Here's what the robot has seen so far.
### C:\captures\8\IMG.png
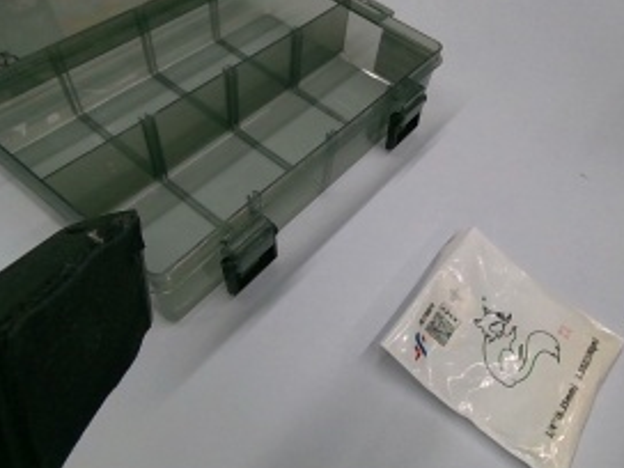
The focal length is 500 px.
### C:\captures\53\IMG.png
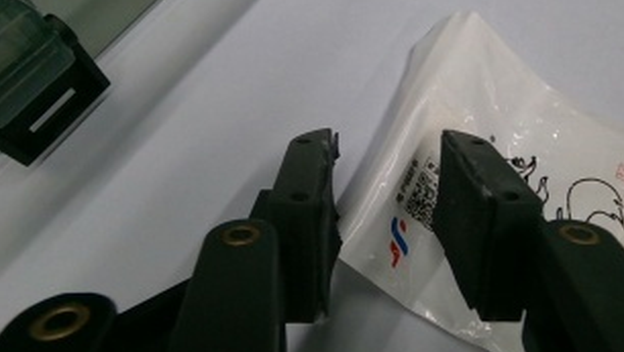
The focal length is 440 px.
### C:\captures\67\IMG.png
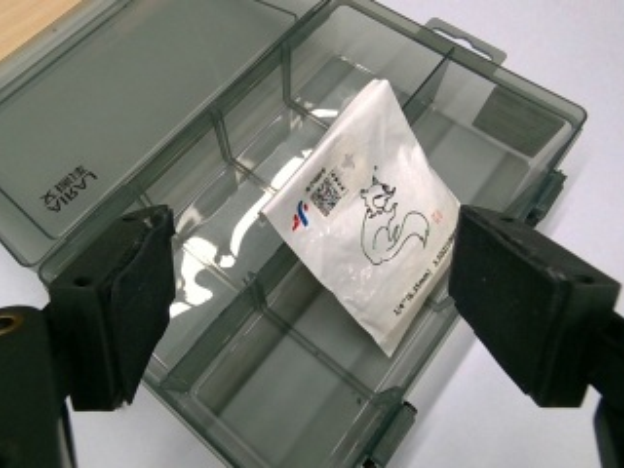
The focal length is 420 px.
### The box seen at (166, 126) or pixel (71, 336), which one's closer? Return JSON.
{"result": "pixel (71, 336)"}

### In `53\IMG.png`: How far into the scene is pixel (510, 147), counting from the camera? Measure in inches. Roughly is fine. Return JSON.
{"result_in": 5}

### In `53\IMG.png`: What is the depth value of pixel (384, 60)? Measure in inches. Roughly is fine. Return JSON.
{"result_in": 5}

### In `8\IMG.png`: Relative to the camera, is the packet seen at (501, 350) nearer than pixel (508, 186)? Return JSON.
{"result": true}

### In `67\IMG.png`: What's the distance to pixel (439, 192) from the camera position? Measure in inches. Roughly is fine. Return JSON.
{"result_in": 7}

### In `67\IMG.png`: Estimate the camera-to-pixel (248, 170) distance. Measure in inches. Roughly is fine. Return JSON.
{"result_in": 8}

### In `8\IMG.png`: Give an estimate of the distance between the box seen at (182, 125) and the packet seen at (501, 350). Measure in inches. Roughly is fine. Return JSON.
{"result_in": 7}

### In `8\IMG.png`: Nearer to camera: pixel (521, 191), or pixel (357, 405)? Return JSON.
{"result": "pixel (357, 405)"}

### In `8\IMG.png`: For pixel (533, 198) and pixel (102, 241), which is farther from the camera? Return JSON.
{"result": "pixel (533, 198)"}

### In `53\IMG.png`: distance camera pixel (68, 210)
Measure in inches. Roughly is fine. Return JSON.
{"result_in": 4}

